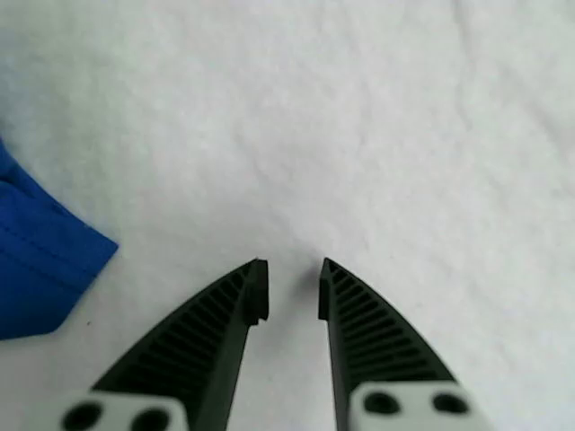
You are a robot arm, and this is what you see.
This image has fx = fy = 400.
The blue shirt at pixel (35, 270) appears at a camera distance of 13 centimeters.
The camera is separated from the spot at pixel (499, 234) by 13 centimeters.
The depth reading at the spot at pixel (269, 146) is 14 centimeters.
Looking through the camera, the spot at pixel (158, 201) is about 14 centimeters away.
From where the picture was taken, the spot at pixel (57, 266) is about 14 centimeters away.
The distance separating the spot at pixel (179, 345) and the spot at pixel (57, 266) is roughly 7 centimeters.
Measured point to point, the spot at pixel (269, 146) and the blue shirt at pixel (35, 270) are 9 centimeters apart.
